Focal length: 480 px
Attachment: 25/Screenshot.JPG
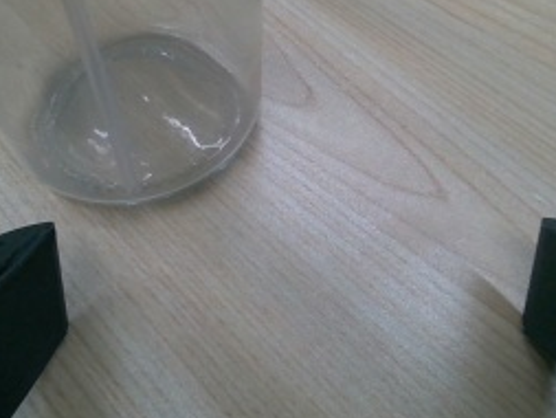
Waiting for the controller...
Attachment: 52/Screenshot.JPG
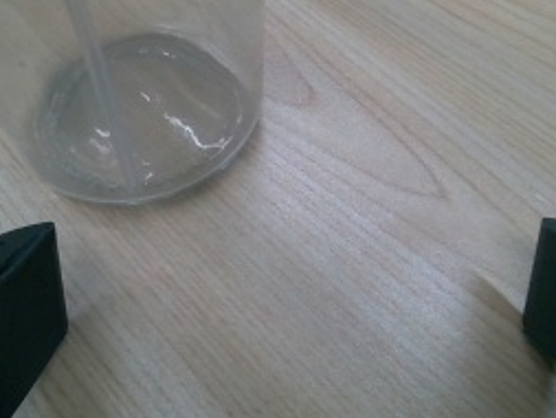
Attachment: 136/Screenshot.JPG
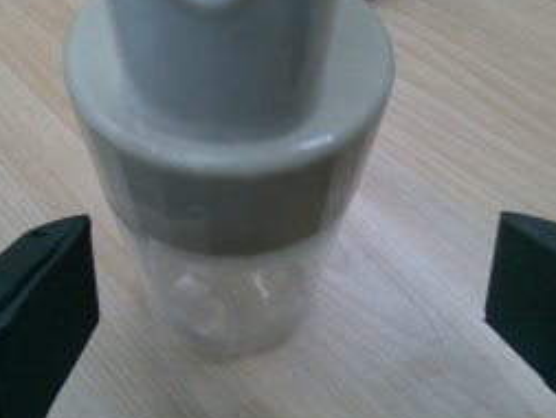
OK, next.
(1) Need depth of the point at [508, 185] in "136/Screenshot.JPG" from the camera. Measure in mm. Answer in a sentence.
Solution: The camera is separated from the point at [508, 185] in "136/Screenshot.JPG" by 206 millimeters.
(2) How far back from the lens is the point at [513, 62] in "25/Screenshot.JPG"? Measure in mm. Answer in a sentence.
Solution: Seen from the camera, the point at [513, 62] in "25/Screenshot.JPG" lies at a depth of 134 millimeters.
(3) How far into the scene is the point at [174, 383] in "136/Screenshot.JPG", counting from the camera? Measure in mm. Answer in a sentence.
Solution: The camera is separated from the point at [174, 383] in "136/Screenshot.JPG" by 152 millimeters.
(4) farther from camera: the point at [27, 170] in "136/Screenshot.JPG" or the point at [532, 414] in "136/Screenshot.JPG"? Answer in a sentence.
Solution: Depth comparison of the point at [27, 170] in "136/Screenshot.JPG" and the point at [532, 414] in "136/Screenshot.JPG": the farther is the point at [27, 170] in "136/Screenshot.JPG".
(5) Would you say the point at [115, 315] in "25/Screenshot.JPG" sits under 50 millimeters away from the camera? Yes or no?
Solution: No.
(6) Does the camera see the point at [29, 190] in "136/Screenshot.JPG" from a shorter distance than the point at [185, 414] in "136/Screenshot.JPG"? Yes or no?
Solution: No.
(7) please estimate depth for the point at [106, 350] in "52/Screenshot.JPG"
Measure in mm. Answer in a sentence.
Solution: From where the picture was taken, the point at [106, 350] in "52/Screenshot.JPG" is about 91 millimeters away.
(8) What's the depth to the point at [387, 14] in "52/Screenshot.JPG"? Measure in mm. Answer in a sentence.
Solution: The estimated depth of the point at [387, 14] in "52/Screenshot.JPG" from the camera is 141 millimeters.
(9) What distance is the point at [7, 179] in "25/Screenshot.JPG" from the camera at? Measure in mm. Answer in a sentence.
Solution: The distance from the camera to the point at [7, 179] in "25/Screenshot.JPG" comes out to 109 millimeters.
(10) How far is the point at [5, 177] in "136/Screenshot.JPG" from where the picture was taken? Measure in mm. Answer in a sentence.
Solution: The distance from the camera to the point at [5, 177] in "136/Screenshot.JPG" comes out to 186 millimeters.
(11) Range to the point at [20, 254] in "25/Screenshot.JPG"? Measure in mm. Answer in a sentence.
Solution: The camera is separated from the point at [20, 254] in "25/Screenshot.JPG" by 68 millimeters.
